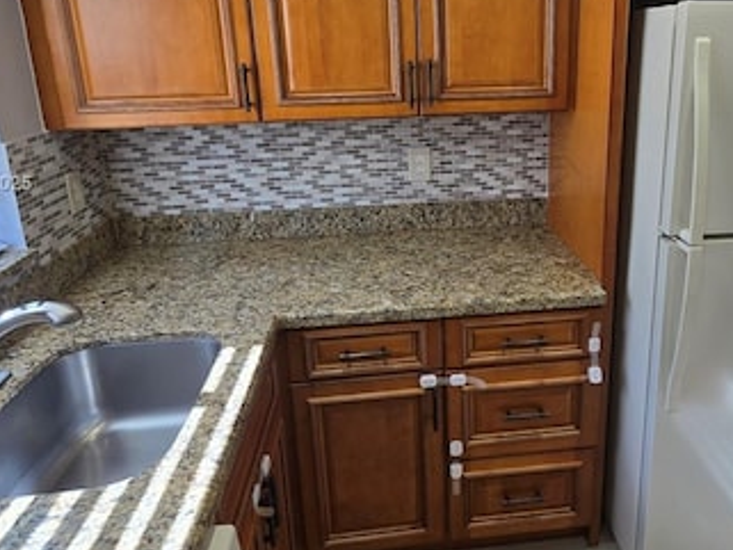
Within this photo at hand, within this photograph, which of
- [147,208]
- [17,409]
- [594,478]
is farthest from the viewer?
[147,208]

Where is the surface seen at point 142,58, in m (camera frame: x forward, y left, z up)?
(1.68, 0.60, 0.62)

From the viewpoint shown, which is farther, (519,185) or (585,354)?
(519,185)

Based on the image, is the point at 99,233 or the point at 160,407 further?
the point at 99,233

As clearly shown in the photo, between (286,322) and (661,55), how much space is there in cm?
115

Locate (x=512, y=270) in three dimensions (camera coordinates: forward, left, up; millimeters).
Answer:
(1742, -458, 21)

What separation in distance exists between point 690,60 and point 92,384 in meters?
1.61

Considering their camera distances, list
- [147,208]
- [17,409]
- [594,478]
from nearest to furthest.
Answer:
1. [17,409]
2. [594,478]
3. [147,208]

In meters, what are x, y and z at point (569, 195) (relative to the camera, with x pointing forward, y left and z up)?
(1.78, -0.67, 0.26)

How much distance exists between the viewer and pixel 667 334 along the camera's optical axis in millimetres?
1403

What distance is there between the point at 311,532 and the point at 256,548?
53 cm

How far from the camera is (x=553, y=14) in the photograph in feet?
5.04

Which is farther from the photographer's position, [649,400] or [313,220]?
[313,220]

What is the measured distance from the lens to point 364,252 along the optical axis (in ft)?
6.47

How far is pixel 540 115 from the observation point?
6.34 ft

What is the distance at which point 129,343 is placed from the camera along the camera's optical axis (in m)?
1.58

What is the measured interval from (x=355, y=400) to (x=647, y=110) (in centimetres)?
111

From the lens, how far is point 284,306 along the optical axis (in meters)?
1.65

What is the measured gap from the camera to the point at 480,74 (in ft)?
5.31

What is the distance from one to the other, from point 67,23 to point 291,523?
1507 millimetres

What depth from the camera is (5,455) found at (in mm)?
1407

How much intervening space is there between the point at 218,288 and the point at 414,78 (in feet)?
2.71

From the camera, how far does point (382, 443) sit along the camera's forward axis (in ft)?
5.88
